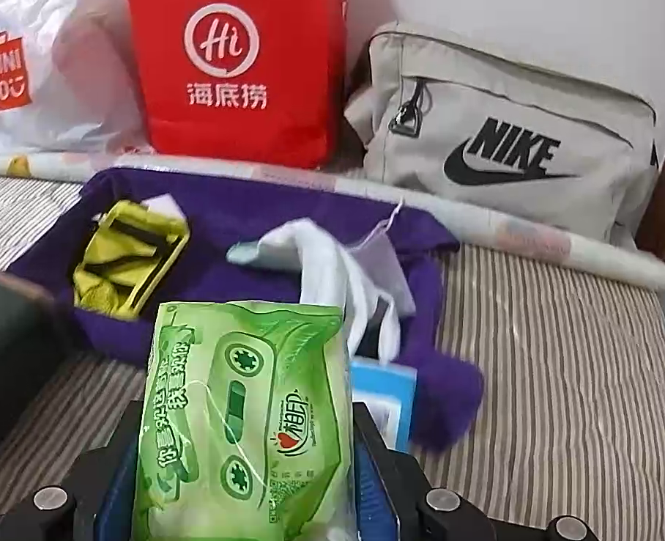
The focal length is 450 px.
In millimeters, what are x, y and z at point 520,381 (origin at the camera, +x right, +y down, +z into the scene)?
(148, 82, 320)

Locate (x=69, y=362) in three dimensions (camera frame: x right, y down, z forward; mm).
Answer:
(-194, 68, 290)

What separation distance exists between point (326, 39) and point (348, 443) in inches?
16.52

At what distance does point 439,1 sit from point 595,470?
1.660 ft

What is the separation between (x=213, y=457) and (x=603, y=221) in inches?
18.62

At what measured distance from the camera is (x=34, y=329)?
9.87 inches

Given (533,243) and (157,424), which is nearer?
(157,424)

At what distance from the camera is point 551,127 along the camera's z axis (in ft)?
1.314

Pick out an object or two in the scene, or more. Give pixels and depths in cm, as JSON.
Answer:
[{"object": "green tissue pack", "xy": [246, 429], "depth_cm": 9.1}]

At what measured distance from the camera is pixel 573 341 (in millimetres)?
356

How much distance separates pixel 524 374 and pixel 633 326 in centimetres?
16.7

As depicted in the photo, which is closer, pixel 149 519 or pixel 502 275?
pixel 149 519

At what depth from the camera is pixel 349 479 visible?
0.306ft

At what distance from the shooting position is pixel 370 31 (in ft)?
1.657

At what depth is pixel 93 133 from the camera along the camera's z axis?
47.7cm

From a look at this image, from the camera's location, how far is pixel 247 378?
99mm

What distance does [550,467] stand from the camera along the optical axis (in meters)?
0.266

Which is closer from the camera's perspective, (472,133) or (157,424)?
(157,424)
